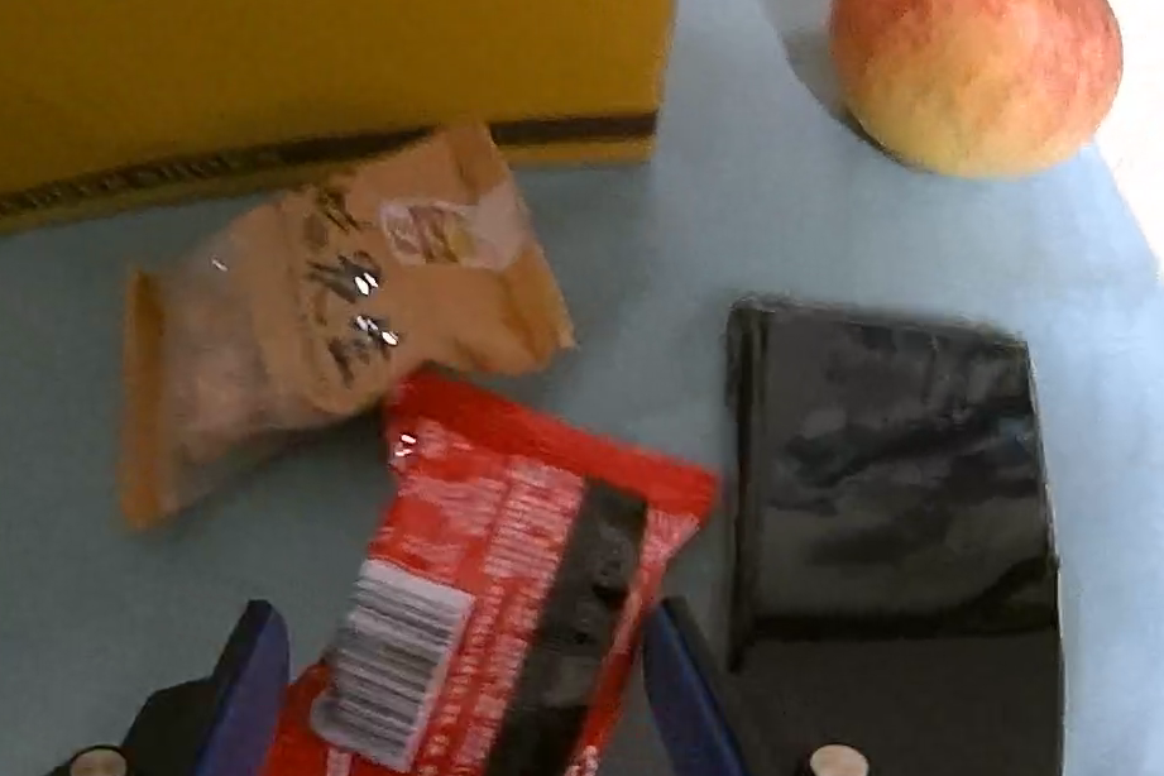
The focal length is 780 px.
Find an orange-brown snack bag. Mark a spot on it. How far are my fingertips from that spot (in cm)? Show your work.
Where the fingertips would meet: pixel (477, 635), depth ~ 12.9 cm
Orange-brown snack bag: pixel (329, 340), depth ~ 13.7 cm
Ahead = object depth - fingertip depth = 13.7 - 12.9 = 0.8 cm
Right of the fingertips ~ -2.7 cm
Down from the fingertips ~ -5.1 cm
Distance = sqrt(ahead**2 + right**2 + down**2) = sqrt(0.8**2 + (-2.7)**2 + (-5.1)**2) = 5.8 cm
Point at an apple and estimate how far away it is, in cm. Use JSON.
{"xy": [977, 30], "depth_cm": 12.6}
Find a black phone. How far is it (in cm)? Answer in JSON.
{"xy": [882, 504], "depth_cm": 13.5}
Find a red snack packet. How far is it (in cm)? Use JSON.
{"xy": [491, 656], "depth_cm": 11.7}
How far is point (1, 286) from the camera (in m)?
0.190
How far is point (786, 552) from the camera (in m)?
0.134
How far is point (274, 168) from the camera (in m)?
0.185
